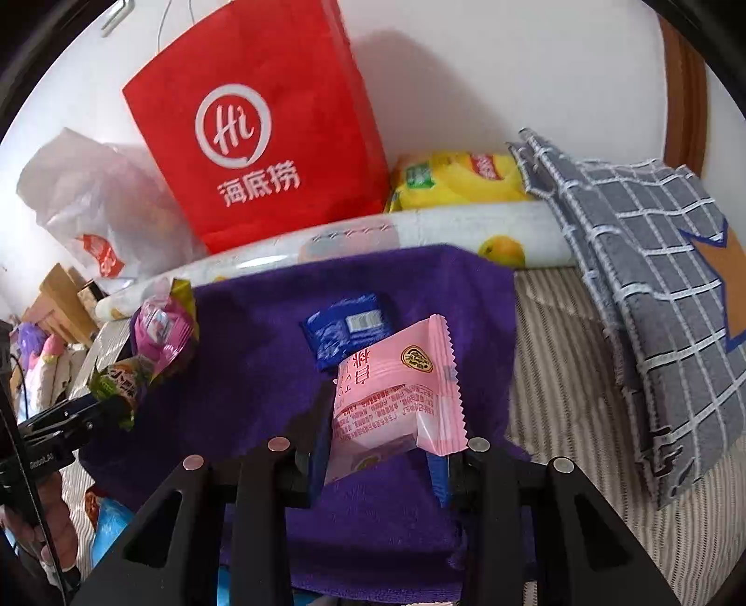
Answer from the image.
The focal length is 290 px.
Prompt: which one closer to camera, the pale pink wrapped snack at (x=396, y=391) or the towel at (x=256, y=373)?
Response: pale pink wrapped snack

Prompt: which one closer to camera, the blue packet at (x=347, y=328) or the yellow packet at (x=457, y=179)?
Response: blue packet

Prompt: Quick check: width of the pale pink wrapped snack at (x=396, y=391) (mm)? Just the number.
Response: 43

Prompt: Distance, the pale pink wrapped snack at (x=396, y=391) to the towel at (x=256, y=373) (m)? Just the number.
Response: 0.148

